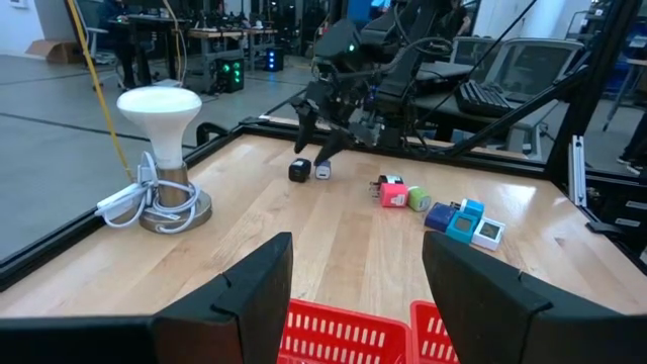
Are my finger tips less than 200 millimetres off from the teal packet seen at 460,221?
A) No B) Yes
A)
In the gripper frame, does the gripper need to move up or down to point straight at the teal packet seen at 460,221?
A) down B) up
A)
